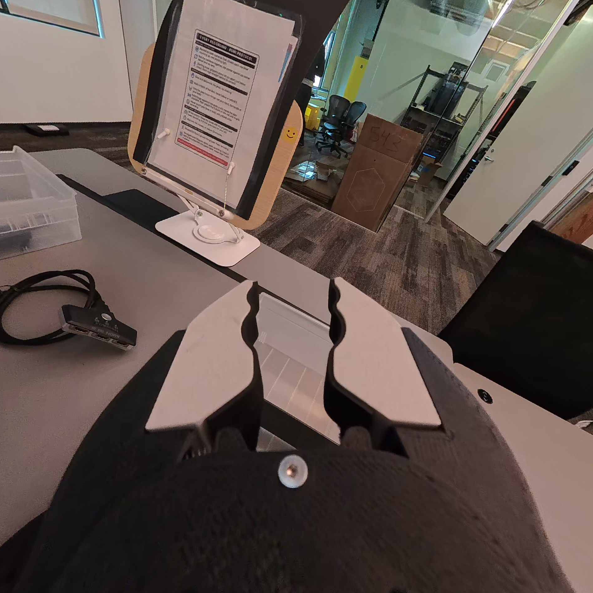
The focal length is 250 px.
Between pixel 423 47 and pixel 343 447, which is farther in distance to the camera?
pixel 423 47

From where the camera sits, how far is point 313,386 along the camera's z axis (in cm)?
43.0

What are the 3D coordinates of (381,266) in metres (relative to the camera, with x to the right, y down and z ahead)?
(0.780, -0.271, 2.299)

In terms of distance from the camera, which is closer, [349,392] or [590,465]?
[349,392]

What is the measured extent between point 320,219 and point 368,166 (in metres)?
0.678

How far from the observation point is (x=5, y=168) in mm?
506

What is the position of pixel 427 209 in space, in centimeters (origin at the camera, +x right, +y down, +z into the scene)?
(215.9, -143.7, 412.0)

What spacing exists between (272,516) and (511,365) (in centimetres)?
93.2

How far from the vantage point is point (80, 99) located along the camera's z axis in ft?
8.189

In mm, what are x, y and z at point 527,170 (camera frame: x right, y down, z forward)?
(2894, -1572, 3126)

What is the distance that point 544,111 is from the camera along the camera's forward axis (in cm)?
296.9

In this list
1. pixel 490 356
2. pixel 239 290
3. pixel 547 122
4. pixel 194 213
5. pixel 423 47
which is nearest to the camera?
pixel 239 290

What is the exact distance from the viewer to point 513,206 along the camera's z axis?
128.78 inches

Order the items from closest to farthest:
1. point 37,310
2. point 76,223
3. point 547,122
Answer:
point 37,310 < point 76,223 < point 547,122

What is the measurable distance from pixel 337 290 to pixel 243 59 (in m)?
0.496

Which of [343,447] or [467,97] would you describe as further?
[467,97]

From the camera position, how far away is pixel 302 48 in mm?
390

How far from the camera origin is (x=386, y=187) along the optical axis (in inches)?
98.32

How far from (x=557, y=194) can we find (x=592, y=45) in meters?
1.465

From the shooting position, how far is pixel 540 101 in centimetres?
300.8

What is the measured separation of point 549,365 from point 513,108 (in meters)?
4.599

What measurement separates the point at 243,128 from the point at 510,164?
4317 millimetres

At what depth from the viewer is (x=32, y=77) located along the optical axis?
2.143 metres
